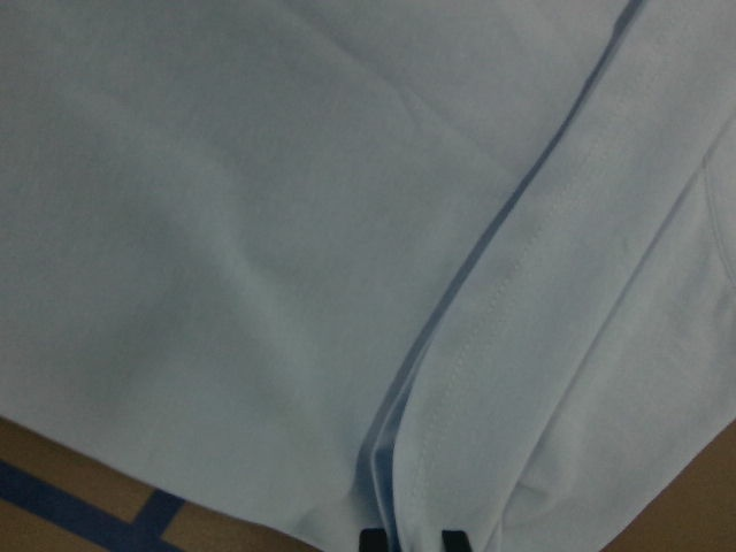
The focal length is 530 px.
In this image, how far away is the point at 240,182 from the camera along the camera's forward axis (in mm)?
158

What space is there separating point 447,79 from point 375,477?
132mm

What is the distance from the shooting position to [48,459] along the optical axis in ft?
0.507

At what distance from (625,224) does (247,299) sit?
135 millimetres

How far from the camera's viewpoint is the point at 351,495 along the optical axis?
0.176 m

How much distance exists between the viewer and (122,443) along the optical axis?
0.517 feet

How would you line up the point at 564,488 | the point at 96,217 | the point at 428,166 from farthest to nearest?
the point at 564,488
the point at 428,166
the point at 96,217

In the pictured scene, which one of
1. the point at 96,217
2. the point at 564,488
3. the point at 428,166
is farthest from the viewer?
the point at 564,488

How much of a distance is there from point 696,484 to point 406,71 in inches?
7.80

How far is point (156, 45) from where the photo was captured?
14.8 cm

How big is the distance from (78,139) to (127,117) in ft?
0.046

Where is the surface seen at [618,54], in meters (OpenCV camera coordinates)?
(0.086, -0.076, 0.183)

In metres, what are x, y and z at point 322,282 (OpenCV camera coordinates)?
(-0.015, 0.003, 0.167)

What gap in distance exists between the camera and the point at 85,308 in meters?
0.151

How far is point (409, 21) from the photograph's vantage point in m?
0.164

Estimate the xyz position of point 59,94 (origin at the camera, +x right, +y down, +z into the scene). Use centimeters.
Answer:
(-8.4, -4.9, 14.3)

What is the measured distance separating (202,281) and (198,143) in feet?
0.132

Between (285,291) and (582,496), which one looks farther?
(582,496)

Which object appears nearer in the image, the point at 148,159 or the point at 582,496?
the point at 148,159

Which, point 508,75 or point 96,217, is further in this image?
point 508,75

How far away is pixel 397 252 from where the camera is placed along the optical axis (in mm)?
172

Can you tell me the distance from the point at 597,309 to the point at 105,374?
16.5cm

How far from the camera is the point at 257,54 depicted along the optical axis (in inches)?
6.09
